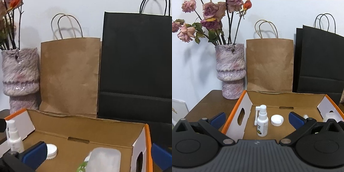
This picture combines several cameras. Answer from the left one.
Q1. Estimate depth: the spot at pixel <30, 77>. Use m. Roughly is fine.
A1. About 0.49 m.

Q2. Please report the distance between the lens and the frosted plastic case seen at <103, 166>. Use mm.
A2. About 185 mm.

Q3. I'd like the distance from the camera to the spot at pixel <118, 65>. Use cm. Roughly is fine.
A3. About 37 cm.

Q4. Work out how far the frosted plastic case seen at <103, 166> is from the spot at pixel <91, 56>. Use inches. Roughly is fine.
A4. About 13 in.

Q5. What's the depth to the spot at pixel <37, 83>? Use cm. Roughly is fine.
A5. About 52 cm.

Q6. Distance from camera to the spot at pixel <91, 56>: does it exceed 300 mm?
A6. Yep.

